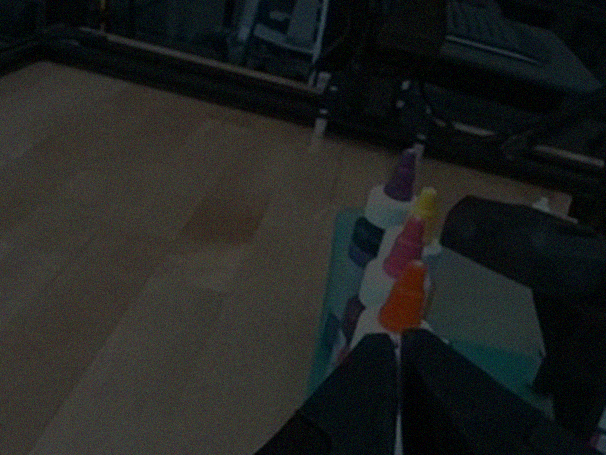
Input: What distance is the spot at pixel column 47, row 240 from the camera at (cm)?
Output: 43.4
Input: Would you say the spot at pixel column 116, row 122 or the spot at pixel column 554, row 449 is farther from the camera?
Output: spot at pixel column 116, row 122
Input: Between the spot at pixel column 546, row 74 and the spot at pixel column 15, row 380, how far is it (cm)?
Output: 80.7
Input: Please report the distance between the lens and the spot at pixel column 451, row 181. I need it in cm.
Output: 70.3
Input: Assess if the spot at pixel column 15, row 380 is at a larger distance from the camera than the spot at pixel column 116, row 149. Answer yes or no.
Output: No
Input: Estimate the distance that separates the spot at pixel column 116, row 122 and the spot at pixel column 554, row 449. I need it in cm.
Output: 63.1
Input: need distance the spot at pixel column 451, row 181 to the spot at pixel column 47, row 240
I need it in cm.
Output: 41.8
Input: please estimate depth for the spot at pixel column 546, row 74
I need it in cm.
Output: 91.5
